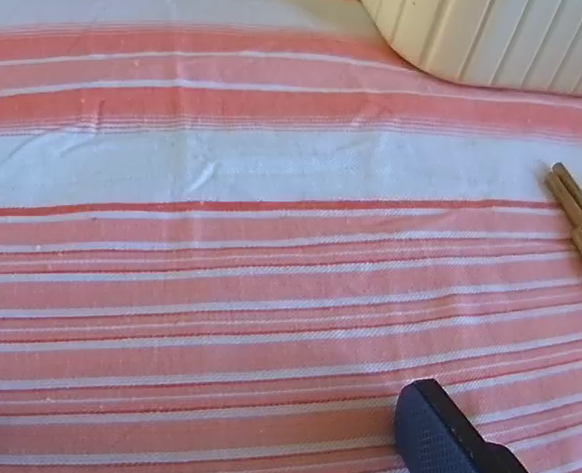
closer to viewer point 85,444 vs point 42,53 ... Point 85,444
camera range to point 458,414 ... 3.9 inches
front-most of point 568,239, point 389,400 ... Point 389,400
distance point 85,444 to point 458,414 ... 2.8 inches
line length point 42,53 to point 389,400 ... 5.7 inches
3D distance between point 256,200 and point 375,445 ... 2.6 inches
